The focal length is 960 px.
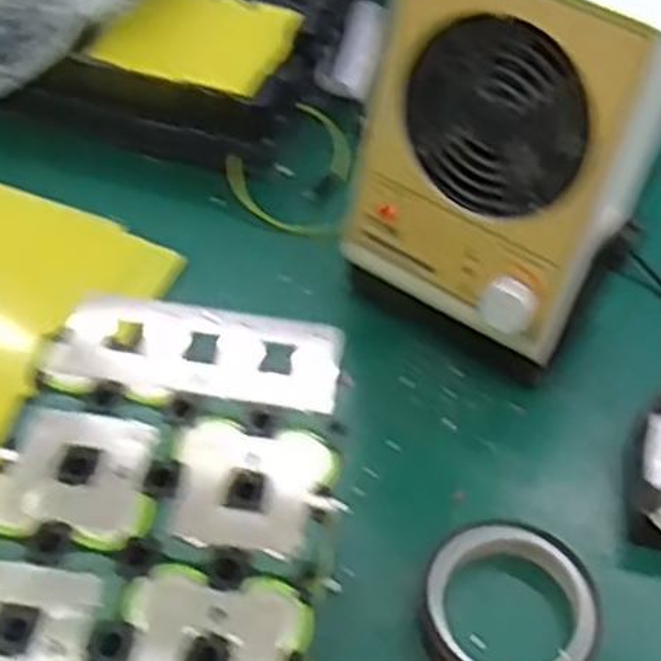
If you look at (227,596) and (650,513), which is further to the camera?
(650,513)

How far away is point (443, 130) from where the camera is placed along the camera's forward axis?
529mm

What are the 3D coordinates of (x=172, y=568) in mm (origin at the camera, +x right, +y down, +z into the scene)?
(-60, 90, 370)

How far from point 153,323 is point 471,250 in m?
0.196

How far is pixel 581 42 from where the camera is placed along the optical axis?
1.483ft

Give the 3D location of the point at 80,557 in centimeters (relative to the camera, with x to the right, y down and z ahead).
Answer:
(-9.4, 8.5, 37.0)

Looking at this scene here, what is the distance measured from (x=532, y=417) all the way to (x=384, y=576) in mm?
145

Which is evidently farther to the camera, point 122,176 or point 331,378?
point 122,176

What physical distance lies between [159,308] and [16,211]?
0.897ft

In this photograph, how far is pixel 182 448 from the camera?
1.326ft

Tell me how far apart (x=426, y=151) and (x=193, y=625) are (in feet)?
0.985

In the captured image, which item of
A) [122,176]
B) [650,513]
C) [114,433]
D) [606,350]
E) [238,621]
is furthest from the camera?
[122,176]

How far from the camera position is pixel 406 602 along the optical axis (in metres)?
0.508

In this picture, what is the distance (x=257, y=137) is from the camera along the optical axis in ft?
2.238

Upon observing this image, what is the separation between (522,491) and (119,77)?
40.5cm

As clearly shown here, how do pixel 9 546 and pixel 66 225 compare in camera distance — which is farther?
pixel 66 225

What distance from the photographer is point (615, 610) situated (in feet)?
1.702

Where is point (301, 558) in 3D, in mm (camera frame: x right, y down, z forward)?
(-11, 88, 376)

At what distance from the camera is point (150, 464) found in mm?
398

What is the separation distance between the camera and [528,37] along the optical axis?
46.8 centimetres

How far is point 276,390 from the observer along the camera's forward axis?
0.427m

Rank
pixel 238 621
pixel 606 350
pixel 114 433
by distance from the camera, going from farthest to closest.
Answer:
pixel 606 350, pixel 114 433, pixel 238 621

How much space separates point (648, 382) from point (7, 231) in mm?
440
